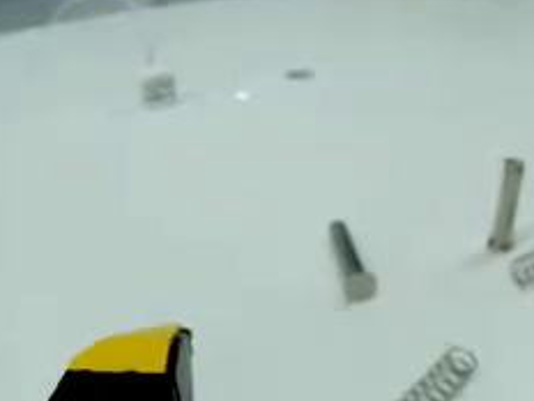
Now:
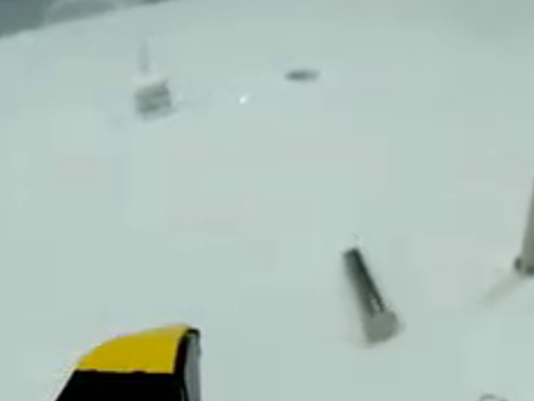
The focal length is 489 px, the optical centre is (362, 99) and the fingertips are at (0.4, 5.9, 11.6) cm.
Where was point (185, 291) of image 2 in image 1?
[177, 271]
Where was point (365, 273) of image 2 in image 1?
[348, 241]
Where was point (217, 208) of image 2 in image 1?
[214, 189]
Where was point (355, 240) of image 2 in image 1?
[340, 216]
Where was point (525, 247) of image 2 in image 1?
[498, 227]
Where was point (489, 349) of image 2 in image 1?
[459, 309]
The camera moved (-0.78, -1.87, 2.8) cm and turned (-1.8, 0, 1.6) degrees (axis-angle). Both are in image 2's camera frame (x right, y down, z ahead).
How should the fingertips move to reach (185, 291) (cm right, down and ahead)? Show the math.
Match in image 1: (177, 271)
Lens distortion: too large to triangulate
Depth by eye ≈ 24.0 cm
Right of the camera ≈ -9.7 cm
Down from the camera ≈ 10.5 cm
From the fingertips = (right, down, depth) - fingertips = (-9.7, 10.5, 24.0) - (0.4, 5.9, 11.6) = (-10.1, 4.6, 12.4) cm
Is that point where the fingertips would close? no
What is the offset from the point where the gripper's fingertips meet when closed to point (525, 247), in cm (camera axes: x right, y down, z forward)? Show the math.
Match in image 1: (498, 227)
Lens distortion: too large to triangulate
Depth by eye ≈ 24.6 cm
Right of the camera ≈ 8.9 cm
Down from the camera ≈ 8.0 cm
From the fingertips = (right, down, depth) - fingertips = (8.9, 8.0, 24.6) - (0.4, 5.9, 11.6) = (8.5, 2.1, 13.0) cm
Is that point where the fingertips would close? no
